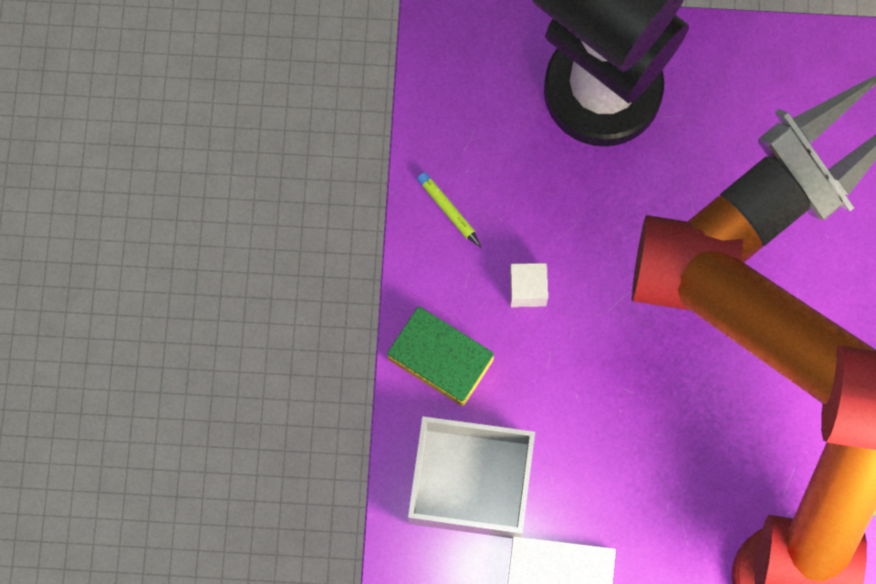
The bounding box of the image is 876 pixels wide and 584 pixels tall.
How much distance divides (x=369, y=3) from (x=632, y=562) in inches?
54.45

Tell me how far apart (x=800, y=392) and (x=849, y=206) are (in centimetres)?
30.3

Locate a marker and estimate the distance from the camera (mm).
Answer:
[448, 208], 2124 mm

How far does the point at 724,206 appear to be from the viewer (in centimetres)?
182.3

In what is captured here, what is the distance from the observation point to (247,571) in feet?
9.482

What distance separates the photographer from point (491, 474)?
6.756 feet

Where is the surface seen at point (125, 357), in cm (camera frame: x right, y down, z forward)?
(-50.5, 10.5, 297.4)

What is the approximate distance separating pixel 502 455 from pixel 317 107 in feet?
3.807

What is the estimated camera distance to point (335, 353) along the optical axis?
297.5cm

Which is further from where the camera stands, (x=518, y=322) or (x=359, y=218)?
(x=359, y=218)

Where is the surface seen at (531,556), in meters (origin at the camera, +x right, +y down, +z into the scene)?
(0.102, 0.289, 2.015)

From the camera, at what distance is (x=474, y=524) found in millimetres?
1987

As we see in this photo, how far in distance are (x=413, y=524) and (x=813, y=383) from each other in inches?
21.62

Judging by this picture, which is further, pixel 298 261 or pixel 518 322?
pixel 298 261

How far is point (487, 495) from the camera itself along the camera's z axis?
205.4 centimetres

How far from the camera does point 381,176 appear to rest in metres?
3.049

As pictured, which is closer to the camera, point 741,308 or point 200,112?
point 741,308

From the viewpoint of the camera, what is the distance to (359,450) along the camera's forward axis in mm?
2937

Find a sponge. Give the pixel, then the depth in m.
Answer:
[440, 356], 2.061 m
